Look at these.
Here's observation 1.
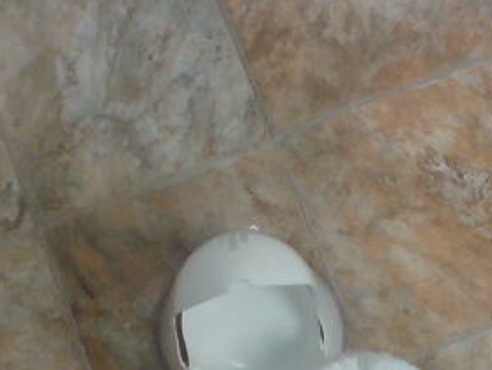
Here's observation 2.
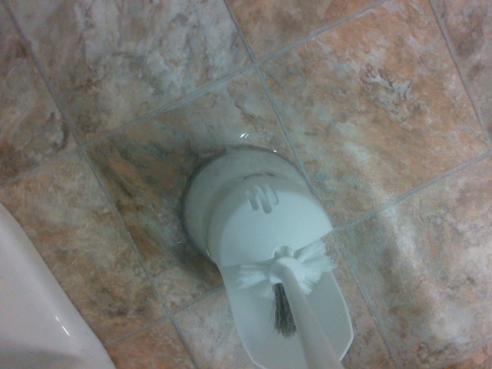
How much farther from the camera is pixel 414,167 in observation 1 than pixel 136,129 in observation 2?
0.348 m.
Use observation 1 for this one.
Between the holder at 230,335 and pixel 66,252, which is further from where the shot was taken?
Pixel 66,252.
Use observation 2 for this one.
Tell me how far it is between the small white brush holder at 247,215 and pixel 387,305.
0.275 m.
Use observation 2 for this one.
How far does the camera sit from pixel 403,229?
0.509 m.
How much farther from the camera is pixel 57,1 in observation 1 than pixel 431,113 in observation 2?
0.368 m.
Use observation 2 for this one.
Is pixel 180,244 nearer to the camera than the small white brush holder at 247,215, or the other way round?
The small white brush holder at 247,215.
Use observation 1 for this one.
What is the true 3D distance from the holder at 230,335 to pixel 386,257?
0.180 m.
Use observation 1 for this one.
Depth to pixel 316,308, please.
0.727 m.
